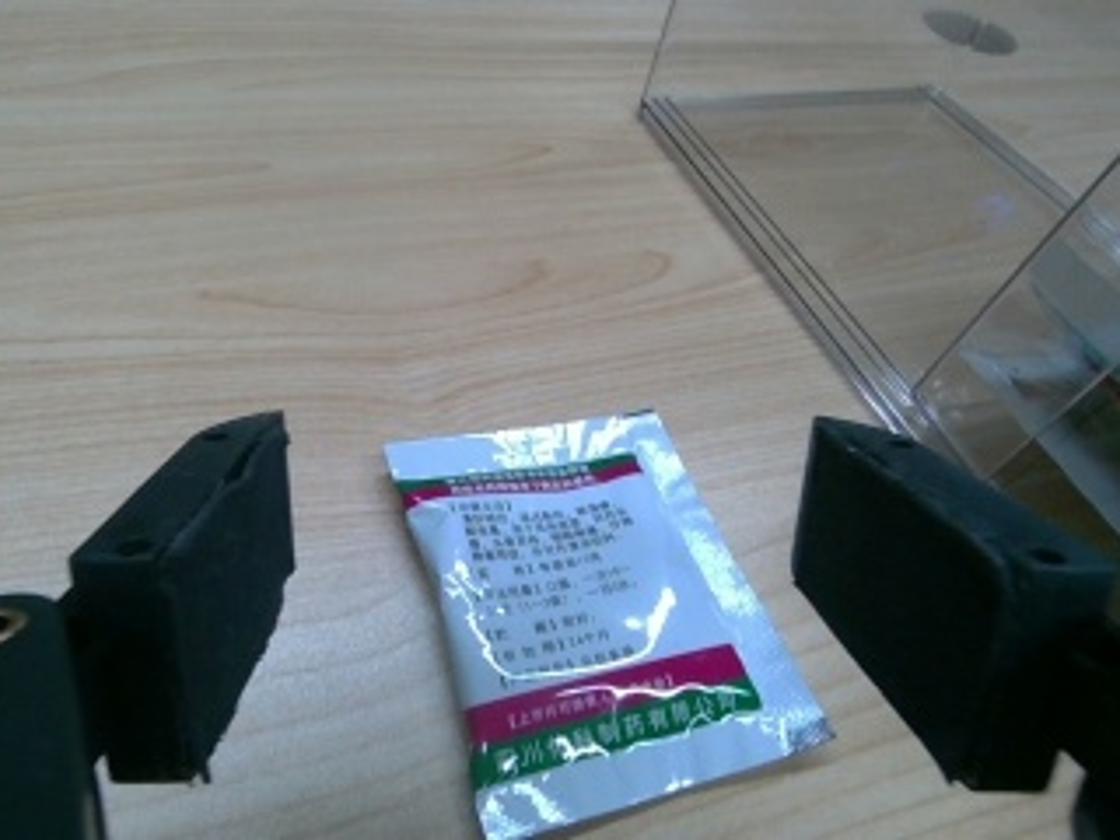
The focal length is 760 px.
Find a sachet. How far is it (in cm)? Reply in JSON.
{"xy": [596, 614], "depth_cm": 15.4}
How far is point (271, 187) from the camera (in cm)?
23.5
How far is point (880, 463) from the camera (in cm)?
8.6
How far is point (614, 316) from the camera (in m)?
0.220
